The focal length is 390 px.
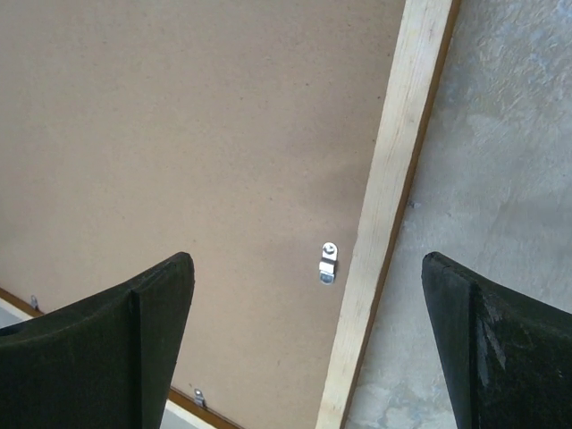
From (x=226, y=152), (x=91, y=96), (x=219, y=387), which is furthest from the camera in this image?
(x=219, y=387)

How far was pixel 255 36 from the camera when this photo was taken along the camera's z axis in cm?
17.4

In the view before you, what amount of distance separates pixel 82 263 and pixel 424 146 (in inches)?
11.22

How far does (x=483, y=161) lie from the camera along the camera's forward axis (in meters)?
0.147

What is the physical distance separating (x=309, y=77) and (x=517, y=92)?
8.2 centimetres

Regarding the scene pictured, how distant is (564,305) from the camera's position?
152 millimetres

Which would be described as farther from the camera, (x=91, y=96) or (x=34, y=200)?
(x=34, y=200)

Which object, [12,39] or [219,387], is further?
[219,387]

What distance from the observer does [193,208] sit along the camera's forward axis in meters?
0.237

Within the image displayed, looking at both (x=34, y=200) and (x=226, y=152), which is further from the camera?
(x=34, y=200)

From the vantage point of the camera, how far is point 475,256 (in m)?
0.163

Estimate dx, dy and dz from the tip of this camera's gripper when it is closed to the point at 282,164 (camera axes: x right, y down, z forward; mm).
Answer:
(-10, -42, 44)

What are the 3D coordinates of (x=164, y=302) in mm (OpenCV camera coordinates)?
(-37, 27, 121)

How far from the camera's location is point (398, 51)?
0.471 ft

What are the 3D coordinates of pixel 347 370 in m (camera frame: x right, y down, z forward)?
(0.036, 0.091, 0.221)

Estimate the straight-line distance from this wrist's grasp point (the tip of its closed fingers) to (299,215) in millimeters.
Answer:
54

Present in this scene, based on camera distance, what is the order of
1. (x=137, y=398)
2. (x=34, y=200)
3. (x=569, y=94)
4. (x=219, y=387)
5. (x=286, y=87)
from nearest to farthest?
(x=137, y=398), (x=569, y=94), (x=286, y=87), (x=219, y=387), (x=34, y=200)

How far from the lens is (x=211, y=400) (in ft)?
1.034

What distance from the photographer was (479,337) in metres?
0.096

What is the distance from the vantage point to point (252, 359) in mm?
263

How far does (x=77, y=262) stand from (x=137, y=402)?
26.0 cm

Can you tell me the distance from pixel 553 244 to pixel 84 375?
0.530 ft

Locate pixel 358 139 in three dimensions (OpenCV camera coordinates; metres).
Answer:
(0.032, -0.033, 0.169)

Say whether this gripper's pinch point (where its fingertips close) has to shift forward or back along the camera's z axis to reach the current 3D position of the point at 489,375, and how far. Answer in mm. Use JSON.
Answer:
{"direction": "back", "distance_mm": 59}

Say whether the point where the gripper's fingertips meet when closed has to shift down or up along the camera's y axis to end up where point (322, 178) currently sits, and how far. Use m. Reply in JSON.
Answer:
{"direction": "up", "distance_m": 0.035}

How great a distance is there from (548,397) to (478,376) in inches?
1.20

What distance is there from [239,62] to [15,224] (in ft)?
0.955
